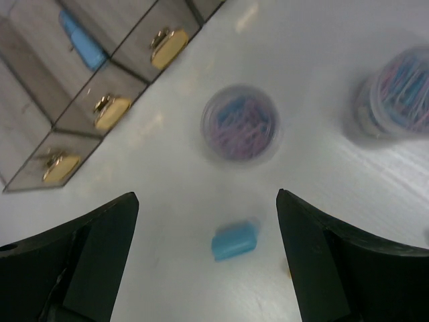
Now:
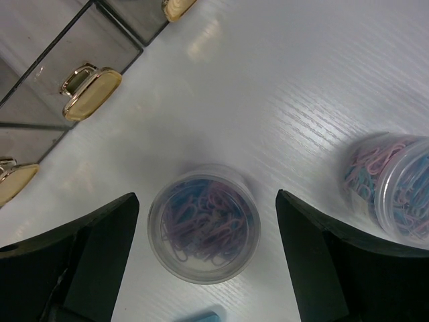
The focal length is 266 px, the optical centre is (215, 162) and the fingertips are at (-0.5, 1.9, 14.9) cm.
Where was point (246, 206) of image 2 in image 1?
[272, 115]
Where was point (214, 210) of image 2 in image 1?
[248, 121]
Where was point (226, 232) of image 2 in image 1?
[256, 135]
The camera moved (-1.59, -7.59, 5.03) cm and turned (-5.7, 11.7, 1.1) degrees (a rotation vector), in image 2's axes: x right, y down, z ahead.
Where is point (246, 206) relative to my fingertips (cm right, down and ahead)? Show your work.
Match in image 1: (272, 115)
Lens distortion: small
Corrected for the turn = (272, 115) rotated by (5.7, -11.7, -1.1) degrees = (216, 88)
Shift in y = 88 - 206 = -118 px
Pixels from centre = 88 - 162 = -74 px
Depth = (focal length * move down - pixels from centre * move ahead) / shift = (266 * (-7.59) - (-74) * 5.03) / (-118) = (-2018.94 - (-372.22)) / (-118) = -1646.72 / (-118) = 14.0 cm
Right of the camera = (x - centre x) * depth / focal length = (246 - 215) * 14.0 / 266 = 1.6 cm
Down from the camera = (y - centre y) * depth / focal length = (206 - 162) * 14.0 / 266 = 2.3 cm
Offset = (right, down, depth) - fingertips = (1.6, 2.3, 14.0) - (-0.5, 1.9, 14.9) = (2.1, 0.4, -0.9) cm
If I closed now, would that point be between the fingertips? maybe
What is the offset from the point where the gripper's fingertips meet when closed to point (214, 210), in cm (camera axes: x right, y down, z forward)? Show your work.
Match in image 1: (248, 121)
Lens distortion: small
Corrected for the turn = (248, 121) rotated by (5.7, -11.7, -1.1) degrees = (192, 93)
Shift in y = 93 - 210 = -117 px
Pixels from centre = 93 - 162 = -69 px
Depth = (focal length * move down - pixels from centre * move ahead) / shift = (266 * (-7.59) - (-69) * 5.03) / (-117) = (-2018.94 - (-347.07)) / (-117) = -1671.87 / (-117) = 14.3 cm
Right of the camera = (x - centre x) * depth / focal length = (214 - 215) * 14.3 / 266 = -0.1 cm
Down from the camera = (y - centre y) * depth / focal length = (210 - 162) * 14.3 / 266 = 2.6 cm
Offset = (right, down, depth) - fingertips = (-0.1, 2.6, 14.3) - (-0.5, 1.9, 14.9) = (0.4, 0.7, -0.6) cm
If I closed now, would that point be between the fingertips? yes
